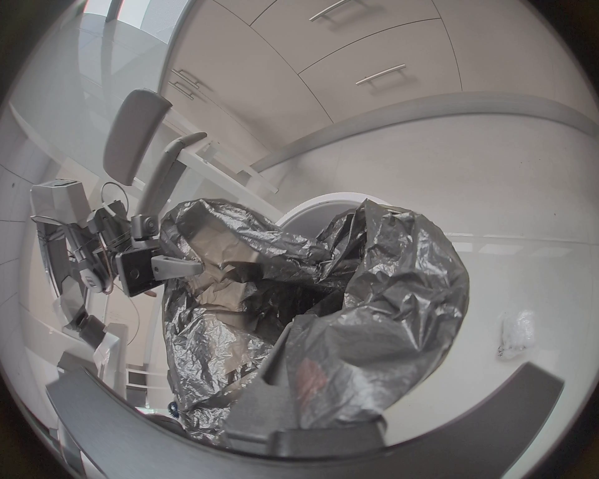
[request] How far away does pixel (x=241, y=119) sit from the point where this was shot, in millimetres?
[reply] That's 604 millimetres.
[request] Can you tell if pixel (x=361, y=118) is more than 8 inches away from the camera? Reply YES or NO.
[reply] YES
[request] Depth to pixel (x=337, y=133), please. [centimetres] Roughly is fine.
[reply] 63 centimetres.
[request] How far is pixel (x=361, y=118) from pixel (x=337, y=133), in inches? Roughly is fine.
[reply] I'd say 6 inches.
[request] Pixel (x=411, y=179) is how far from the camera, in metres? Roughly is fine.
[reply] Looks like 0.38 metres.
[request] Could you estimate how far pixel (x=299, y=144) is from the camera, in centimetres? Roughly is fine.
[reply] The depth is 73 centimetres.
